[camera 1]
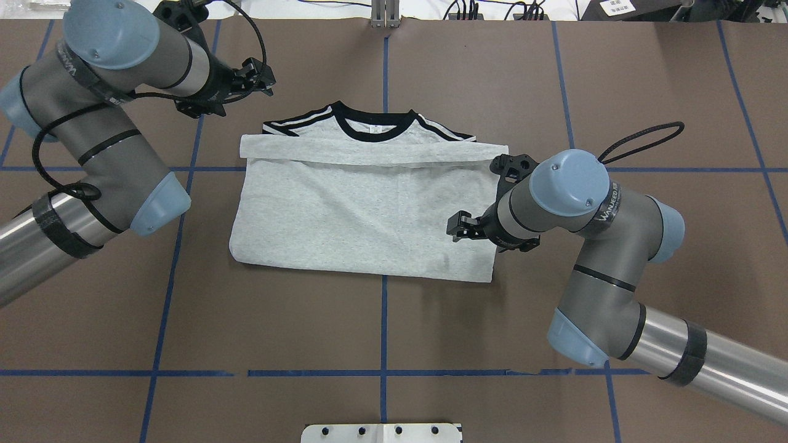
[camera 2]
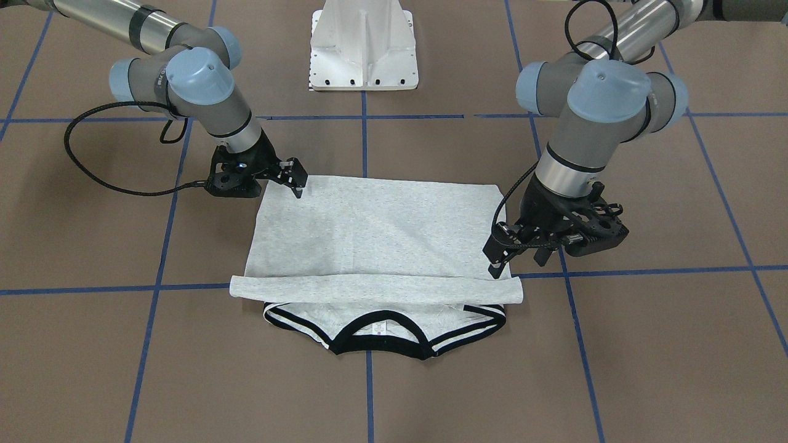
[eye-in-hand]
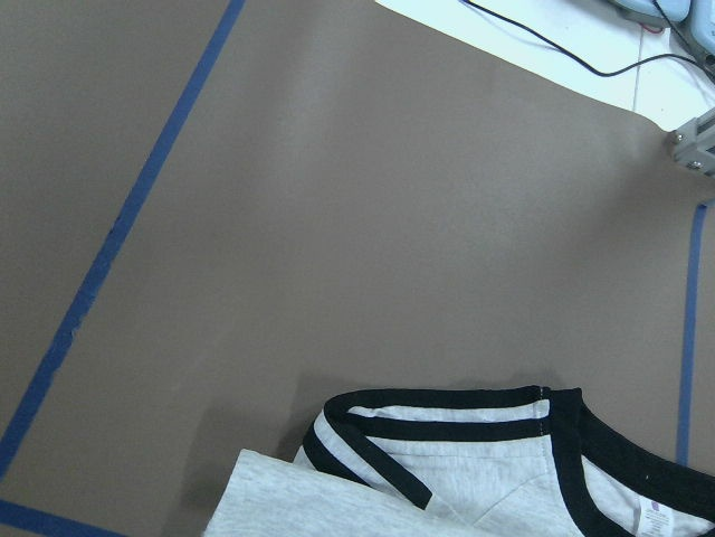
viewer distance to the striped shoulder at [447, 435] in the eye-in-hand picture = 31.9 cm
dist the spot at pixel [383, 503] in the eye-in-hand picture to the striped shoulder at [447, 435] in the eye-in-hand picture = 6.2 cm
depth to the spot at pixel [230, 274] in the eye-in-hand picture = 31.7 cm
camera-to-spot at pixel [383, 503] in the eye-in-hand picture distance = 27.9 cm
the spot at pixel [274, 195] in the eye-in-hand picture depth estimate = 33.9 cm
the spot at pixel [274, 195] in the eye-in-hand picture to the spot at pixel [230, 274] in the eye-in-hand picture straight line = 6.1 cm
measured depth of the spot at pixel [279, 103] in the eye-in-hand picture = 36.0 cm
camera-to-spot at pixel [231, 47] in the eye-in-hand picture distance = 36.4 cm
